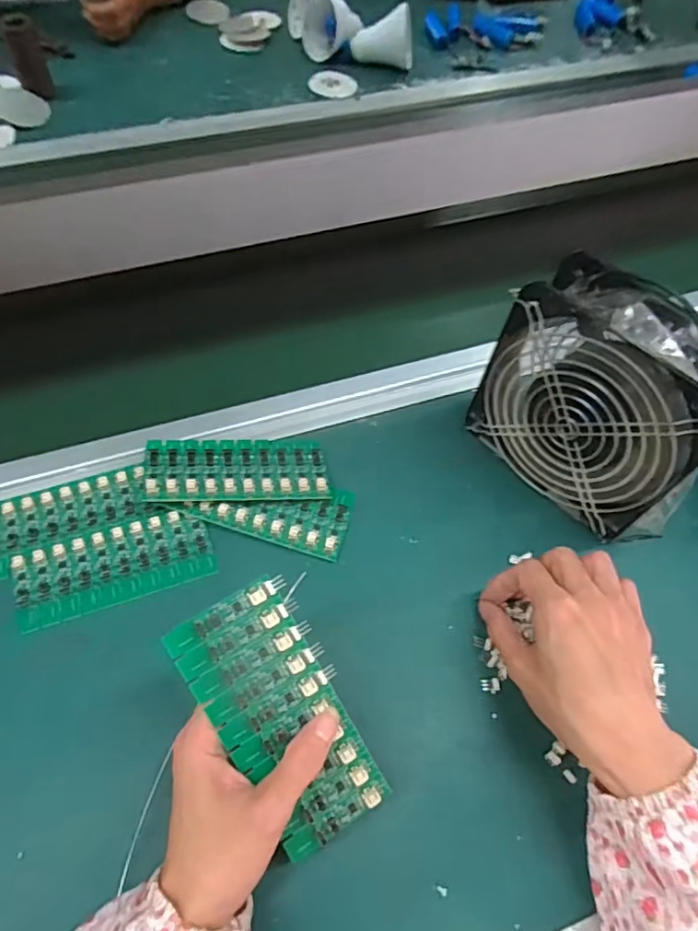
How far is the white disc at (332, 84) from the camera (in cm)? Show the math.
Endpoints: (308, 79), (357, 90)
True span ≈ 6.8 cm
Span in the image = sqrt((357 - 308)^2 + (90 - 79)^2) = 50 px
Focal length ≈ 550 px
Distance from the camera = focal length * true span / span in the image = 550 * 6.8 / 50 = 74.8 cm
